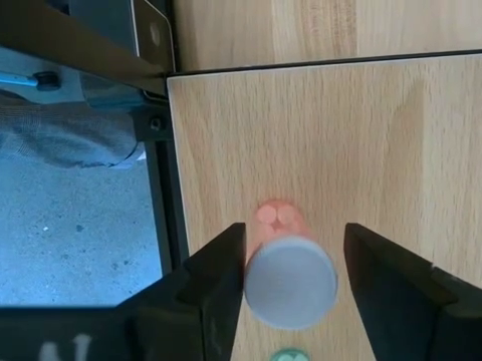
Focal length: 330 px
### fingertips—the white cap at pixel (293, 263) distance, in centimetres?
2.3

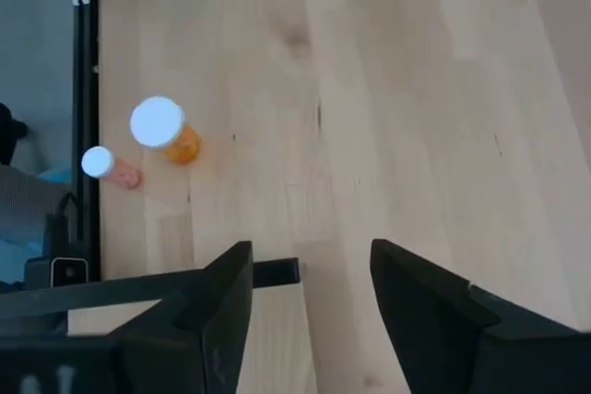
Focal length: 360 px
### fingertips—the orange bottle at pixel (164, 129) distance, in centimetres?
22.7

